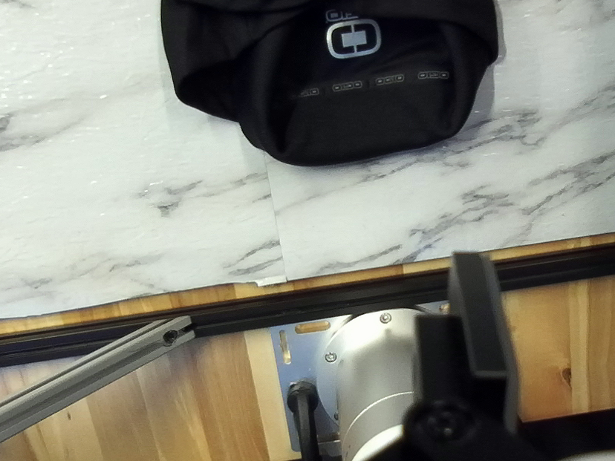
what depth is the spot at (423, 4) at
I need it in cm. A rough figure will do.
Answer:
50 centimeters.
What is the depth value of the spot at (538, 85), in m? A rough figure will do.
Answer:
0.56 meters.
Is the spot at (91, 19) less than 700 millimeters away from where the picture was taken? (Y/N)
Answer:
Y.
